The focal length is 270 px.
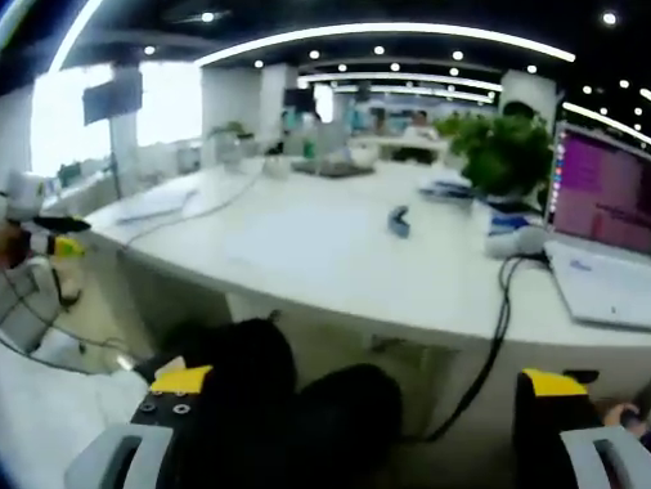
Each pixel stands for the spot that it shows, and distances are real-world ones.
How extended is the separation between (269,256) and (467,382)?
0.35 meters

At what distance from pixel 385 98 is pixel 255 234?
18.350 ft

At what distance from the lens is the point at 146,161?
3668 mm

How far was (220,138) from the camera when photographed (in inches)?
149.99

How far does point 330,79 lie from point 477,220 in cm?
625.3

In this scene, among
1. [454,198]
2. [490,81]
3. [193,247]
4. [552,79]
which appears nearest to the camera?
[193,247]

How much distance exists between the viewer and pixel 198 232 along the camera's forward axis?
54.5 centimetres

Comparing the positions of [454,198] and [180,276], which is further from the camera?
[454,198]

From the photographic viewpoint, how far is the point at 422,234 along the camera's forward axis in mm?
510

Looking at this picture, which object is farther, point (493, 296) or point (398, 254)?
point (398, 254)

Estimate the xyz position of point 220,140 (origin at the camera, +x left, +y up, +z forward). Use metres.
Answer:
(1.653, 1.580, 3.796)

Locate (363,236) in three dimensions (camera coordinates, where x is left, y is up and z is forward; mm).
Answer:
(-71, 16, 509)

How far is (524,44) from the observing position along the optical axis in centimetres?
244.9

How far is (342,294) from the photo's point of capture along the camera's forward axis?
343 mm

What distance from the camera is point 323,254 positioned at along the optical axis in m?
0.44

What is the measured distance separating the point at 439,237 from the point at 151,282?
77.9 centimetres

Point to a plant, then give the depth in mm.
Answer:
[502,148], 488 mm

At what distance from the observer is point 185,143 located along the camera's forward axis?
4292 mm

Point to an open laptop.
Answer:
(611,228)
